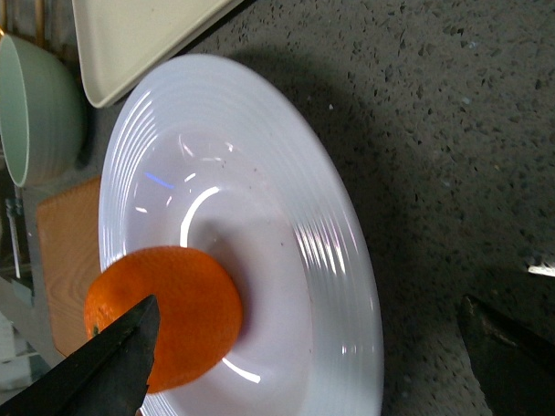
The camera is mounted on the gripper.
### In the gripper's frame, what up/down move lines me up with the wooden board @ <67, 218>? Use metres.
down 0.120m

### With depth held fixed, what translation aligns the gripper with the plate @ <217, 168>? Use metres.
left 0.036m and up 0.001m

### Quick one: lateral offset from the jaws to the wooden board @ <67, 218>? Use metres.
left 0.228m

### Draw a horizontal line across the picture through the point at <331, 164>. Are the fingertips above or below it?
below

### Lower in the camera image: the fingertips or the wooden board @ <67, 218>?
the fingertips

